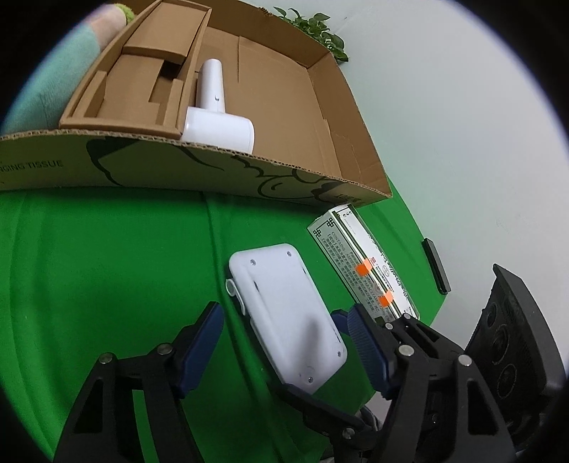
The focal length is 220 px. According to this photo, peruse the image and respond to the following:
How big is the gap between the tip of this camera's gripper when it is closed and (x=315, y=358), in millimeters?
57

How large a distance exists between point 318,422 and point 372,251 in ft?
0.619

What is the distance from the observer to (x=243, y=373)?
134 millimetres

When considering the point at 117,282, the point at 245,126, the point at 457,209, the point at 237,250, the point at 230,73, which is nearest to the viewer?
the point at 117,282

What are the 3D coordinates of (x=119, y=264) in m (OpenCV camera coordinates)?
(-0.110, 0.012, 0.114)

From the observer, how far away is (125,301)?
10.8cm

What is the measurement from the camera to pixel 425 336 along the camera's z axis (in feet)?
0.454

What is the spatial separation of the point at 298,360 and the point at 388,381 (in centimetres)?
8.8

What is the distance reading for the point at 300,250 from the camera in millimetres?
227

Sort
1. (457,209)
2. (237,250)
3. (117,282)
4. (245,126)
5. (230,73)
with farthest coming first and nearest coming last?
(457,209)
(230,73)
(237,250)
(245,126)
(117,282)

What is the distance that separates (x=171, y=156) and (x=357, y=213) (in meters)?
0.215

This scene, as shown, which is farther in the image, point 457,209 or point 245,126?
point 457,209

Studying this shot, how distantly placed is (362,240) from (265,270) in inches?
4.99

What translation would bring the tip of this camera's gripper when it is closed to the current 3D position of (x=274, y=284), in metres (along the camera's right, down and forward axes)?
(-0.008, -0.007, 0.028)

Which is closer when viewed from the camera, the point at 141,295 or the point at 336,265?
the point at 141,295

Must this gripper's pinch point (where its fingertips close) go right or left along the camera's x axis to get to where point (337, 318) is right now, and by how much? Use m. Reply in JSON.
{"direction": "right", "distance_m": 0.048}

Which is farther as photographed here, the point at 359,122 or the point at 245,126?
the point at 359,122

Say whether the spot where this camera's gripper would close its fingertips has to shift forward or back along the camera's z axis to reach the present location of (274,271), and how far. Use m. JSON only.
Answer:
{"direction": "forward", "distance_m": 0.032}

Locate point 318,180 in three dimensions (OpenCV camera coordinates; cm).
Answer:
(2.8, -5.7, 18.3)

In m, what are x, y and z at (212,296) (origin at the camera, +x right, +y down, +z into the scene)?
(-0.053, 0.036, 0.148)

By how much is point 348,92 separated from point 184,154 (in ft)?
1.075

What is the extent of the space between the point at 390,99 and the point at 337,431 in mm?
940

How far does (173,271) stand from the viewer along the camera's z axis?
0.138 m

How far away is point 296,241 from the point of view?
0.229 m

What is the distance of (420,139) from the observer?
575 mm

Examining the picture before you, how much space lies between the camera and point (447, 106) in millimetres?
466

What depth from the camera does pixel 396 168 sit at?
66.3 cm
